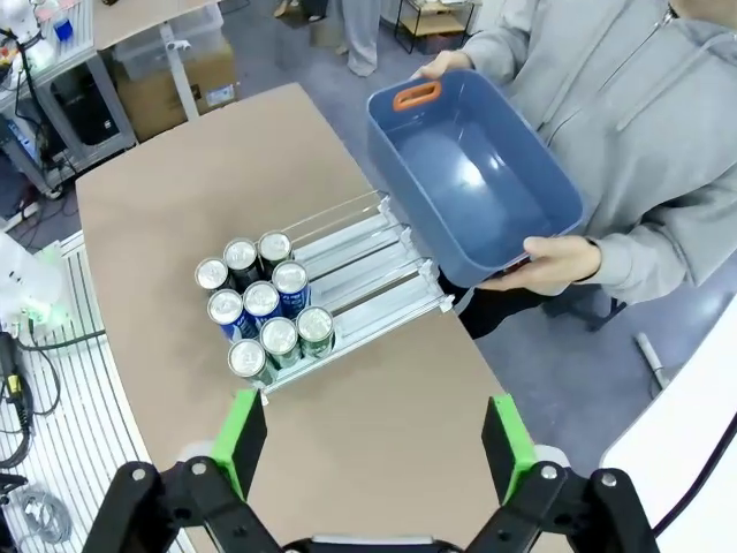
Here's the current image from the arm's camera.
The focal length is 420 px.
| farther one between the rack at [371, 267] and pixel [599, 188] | The rack at [371, 267] |
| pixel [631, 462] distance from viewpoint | 657 millimeters |
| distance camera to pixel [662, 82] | 366 millimeters |
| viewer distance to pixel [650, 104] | 396 millimeters |
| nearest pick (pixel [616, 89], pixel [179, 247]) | Pixel [616, 89] |
